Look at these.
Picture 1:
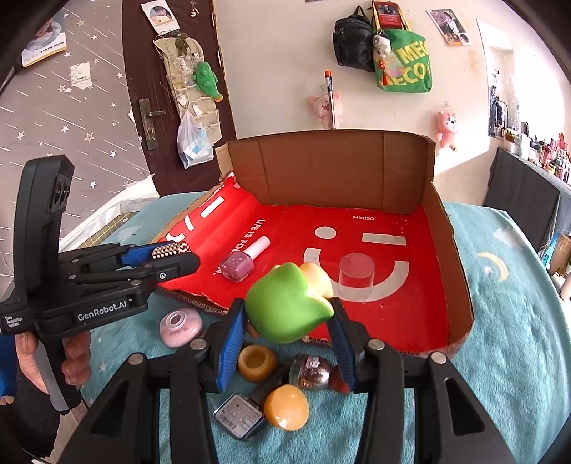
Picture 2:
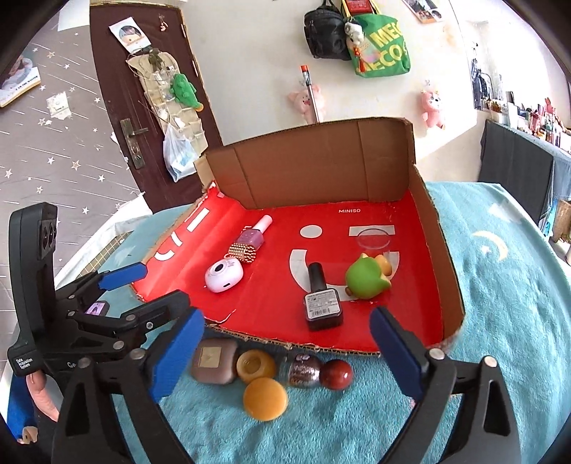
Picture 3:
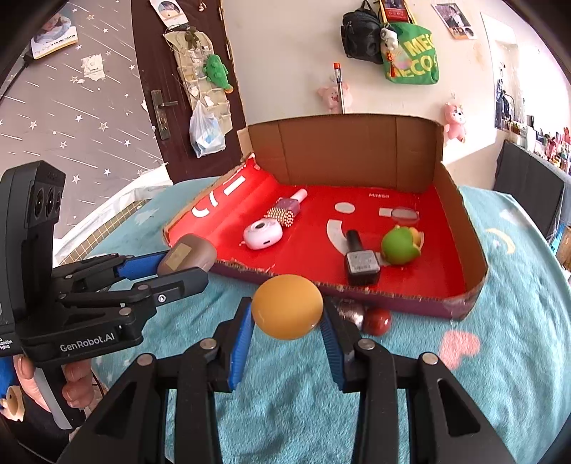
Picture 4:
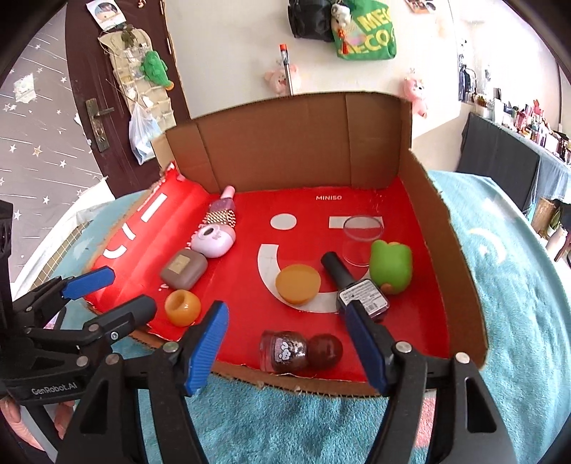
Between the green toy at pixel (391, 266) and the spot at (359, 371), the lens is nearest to the spot at (359, 371).
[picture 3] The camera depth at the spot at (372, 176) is 14 inches.
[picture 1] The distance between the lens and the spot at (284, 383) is 6 inches.
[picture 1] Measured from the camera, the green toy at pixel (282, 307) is 4 inches away.
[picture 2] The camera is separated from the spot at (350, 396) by 6 inches.
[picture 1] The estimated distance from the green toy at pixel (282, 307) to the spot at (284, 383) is 4 inches.
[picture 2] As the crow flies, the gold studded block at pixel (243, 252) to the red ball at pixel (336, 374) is 8 inches.
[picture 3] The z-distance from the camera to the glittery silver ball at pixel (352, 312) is 7 inches.
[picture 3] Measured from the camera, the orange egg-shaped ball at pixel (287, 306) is 4 inches away.
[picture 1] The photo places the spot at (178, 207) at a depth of 20 inches.
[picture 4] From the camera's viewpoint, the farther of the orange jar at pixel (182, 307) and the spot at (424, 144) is the spot at (424, 144).
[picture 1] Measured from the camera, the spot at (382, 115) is 41 inches away.
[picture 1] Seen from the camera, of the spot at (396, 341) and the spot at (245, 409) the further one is the spot at (396, 341).
